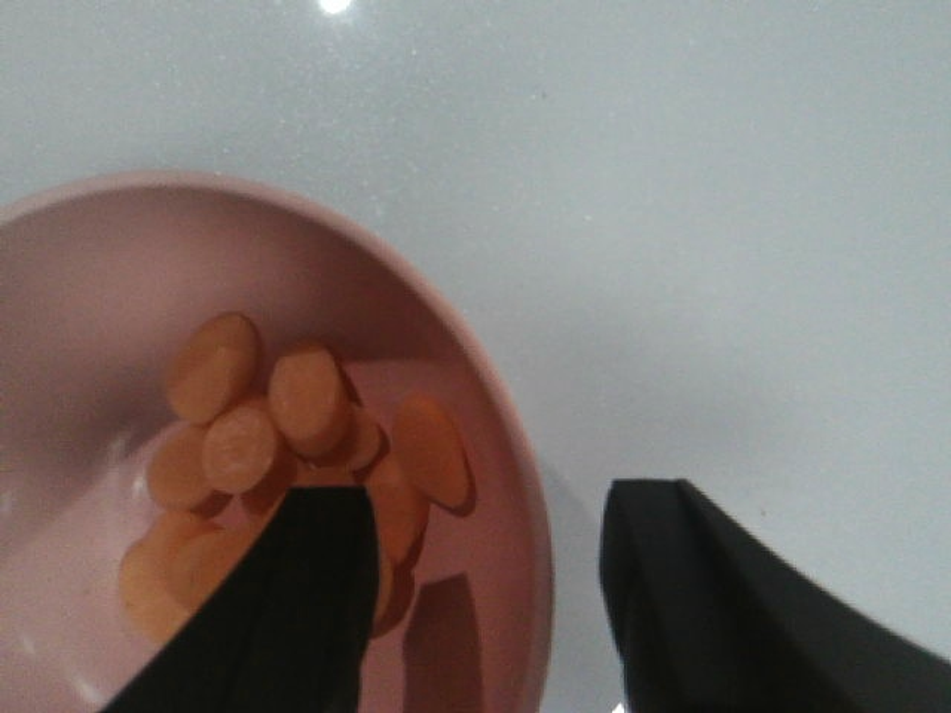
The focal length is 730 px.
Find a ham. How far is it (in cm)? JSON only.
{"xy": [311, 398], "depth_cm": 16.5}
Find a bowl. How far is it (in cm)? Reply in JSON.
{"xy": [104, 284], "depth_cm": 15.5}
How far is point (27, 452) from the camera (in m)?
0.166
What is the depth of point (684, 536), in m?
0.096
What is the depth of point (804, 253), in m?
0.173
